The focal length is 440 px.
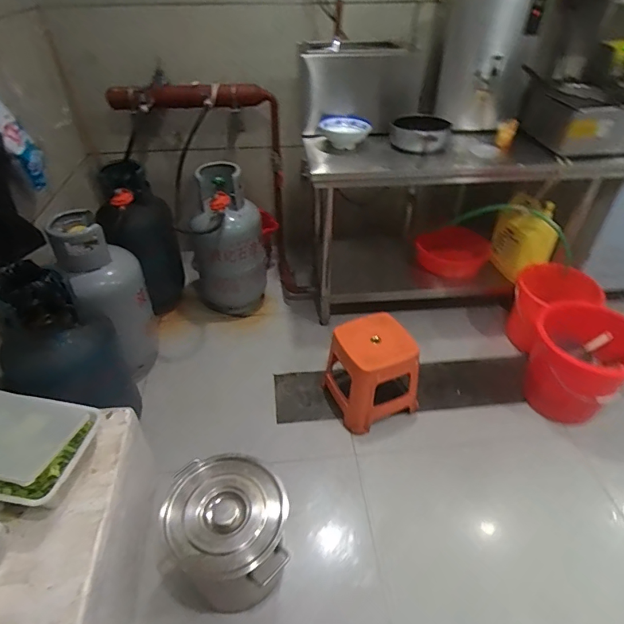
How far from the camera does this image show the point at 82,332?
48.38 inches

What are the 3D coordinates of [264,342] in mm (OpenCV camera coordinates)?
(-209, 132, 1943)

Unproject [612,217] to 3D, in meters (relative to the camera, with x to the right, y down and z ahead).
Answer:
(1.169, -0.370, 1.734)

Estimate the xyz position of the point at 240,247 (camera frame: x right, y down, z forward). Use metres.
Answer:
(-0.298, -0.266, 1.825)

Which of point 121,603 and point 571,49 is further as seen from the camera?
point 571,49

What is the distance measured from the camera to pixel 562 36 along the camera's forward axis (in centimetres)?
194.4

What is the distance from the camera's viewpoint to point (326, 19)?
1918mm

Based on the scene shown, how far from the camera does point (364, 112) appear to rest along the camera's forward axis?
76.00 inches

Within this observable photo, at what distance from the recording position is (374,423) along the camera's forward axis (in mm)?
1572

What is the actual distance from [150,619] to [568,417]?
1440 mm

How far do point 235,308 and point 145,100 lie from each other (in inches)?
35.45

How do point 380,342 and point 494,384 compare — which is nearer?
point 380,342

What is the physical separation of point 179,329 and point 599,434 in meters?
1.685

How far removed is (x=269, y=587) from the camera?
1.219 m

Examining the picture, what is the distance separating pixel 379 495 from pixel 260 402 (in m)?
0.529

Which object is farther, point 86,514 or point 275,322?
point 275,322

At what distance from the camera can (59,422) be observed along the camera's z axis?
3.528 ft

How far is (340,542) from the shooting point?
1331 millimetres

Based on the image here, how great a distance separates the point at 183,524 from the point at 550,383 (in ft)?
4.192

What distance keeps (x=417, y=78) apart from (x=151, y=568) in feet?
6.539

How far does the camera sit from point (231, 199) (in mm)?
1732

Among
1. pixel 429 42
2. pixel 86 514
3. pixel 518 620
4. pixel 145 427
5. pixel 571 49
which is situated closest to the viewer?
pixel 86 514

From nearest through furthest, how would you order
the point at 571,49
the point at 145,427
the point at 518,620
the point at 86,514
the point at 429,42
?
the point at 86,514 → the point at 518,620 → the point at 145,427 → the point at 429,42 → the point at 571,49
